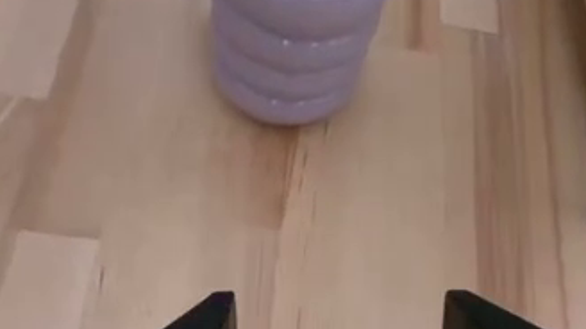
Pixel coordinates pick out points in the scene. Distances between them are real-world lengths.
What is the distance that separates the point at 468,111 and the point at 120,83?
0.699 ft

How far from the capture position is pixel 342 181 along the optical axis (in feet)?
1.089

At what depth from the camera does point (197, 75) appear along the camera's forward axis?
35.1 cm

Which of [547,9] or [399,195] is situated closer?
[399,195]

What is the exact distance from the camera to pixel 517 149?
0.361 m

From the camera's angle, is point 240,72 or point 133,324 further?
point 240,72

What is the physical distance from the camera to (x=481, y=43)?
1.303ft

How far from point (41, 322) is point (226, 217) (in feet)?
0.342

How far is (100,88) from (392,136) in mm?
172

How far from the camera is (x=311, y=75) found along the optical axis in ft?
0.967

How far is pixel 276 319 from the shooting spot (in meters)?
0.289

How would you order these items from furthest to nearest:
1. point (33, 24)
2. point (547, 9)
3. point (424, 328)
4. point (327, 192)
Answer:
point (547, 9) → point (33, 24) → point (327, 192) → point (424, 328)

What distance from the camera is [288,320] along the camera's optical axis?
0.290m

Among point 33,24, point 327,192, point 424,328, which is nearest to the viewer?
point 424,328

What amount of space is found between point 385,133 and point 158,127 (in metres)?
0.133

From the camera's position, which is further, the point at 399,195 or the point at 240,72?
the point at 399,195

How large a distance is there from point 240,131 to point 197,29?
0.077m

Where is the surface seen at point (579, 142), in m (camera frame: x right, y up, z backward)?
(0.183, 0.014, -0.371)

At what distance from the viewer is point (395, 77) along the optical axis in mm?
373

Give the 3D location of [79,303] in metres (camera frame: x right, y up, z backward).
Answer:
(-0.104, -0.068, -0.278)

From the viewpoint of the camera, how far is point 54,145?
1.036 feet

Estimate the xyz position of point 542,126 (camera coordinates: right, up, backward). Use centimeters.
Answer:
(15.9, 2.4, -37.3)

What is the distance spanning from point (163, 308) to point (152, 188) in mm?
66
